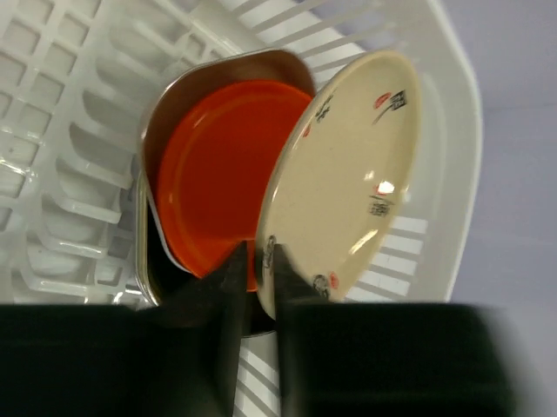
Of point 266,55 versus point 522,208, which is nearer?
point 266,55

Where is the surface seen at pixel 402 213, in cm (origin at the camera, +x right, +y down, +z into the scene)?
(13.7, 0.2, 35.8)

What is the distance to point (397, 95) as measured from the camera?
0.184 m

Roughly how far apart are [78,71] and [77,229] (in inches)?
4.22

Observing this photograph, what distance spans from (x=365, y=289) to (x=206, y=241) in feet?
0.654

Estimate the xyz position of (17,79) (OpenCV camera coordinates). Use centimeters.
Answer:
(-15.4, -8.0, 20.5)

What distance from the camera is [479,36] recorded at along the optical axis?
39.6 centimetres

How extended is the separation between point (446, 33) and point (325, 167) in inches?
6.50

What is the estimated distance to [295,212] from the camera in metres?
0.162

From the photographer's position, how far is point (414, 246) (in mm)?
344

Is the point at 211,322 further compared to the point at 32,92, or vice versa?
the point at 32,92

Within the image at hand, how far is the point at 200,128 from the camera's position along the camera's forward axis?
19.7 centimetres

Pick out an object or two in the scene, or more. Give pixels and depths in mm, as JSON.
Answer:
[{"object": "orange-red plate", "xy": [217, 174], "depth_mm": 211}, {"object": "brown dish", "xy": [262, 59], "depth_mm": 199}]

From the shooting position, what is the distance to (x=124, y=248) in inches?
10.27

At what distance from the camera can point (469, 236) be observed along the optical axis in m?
0.682

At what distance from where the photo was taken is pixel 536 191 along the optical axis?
1.995ft

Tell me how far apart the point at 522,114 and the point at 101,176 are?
71.9cm
